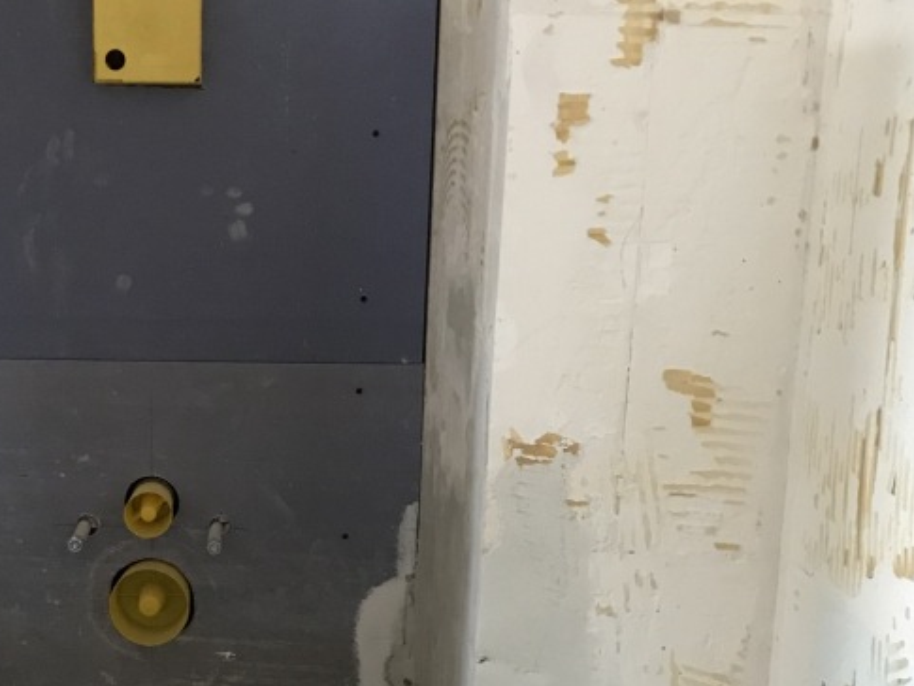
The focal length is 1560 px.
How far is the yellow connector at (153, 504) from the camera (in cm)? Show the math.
Edges: (150, 477), (150, 540)
True size: about 8.3 cm
Apparent size = 540 - 477 = 63 px
Distance from the camera = focal length * true size / apparent size = 1560 * 8.3 / 63 = 205.5 cm
